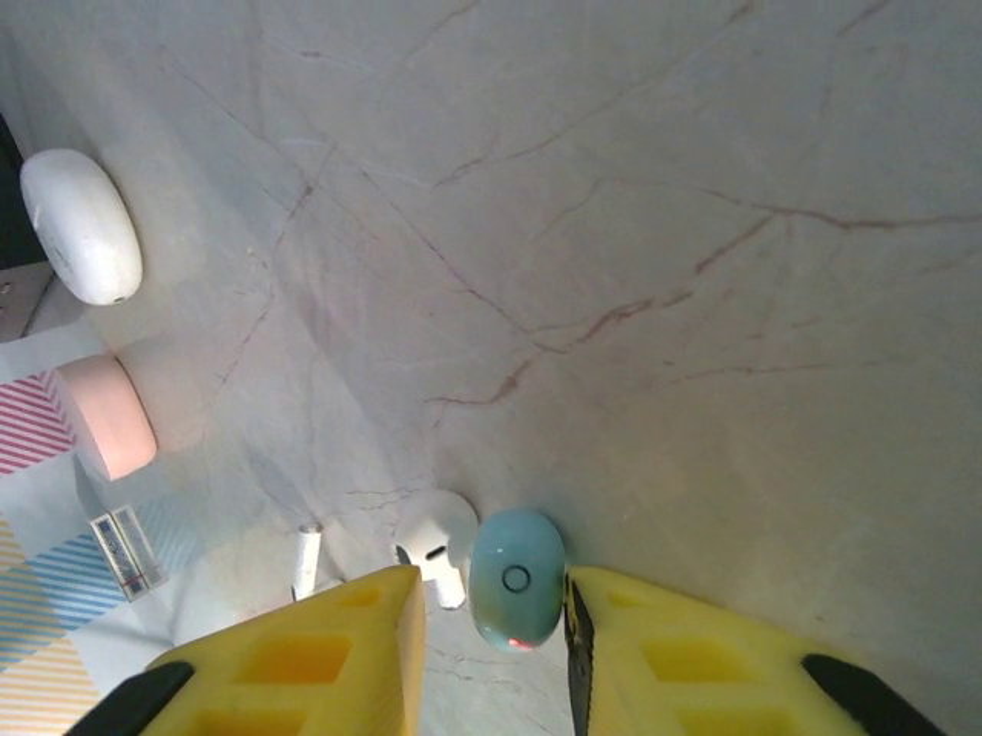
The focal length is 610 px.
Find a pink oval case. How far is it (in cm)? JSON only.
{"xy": [108, 414], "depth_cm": 27.2}
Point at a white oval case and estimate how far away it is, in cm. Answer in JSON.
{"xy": [85, 223], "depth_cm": 17.7}
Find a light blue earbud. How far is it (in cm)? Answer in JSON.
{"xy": [517, 580], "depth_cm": 8.9}
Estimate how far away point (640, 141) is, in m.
0.062
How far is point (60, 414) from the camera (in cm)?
64.1
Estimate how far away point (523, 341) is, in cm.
8.6
